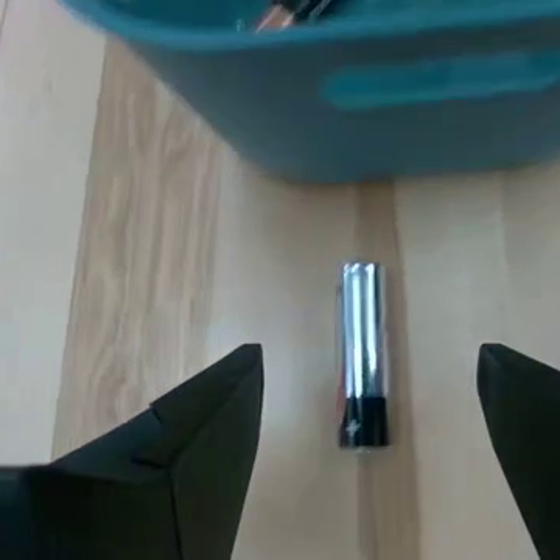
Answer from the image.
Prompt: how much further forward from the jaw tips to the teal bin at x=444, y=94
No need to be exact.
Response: 1 cm

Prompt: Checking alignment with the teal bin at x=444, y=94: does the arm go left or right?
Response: right

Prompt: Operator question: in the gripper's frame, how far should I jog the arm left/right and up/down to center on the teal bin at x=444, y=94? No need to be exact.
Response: 1 cm to the right and 6 cm up

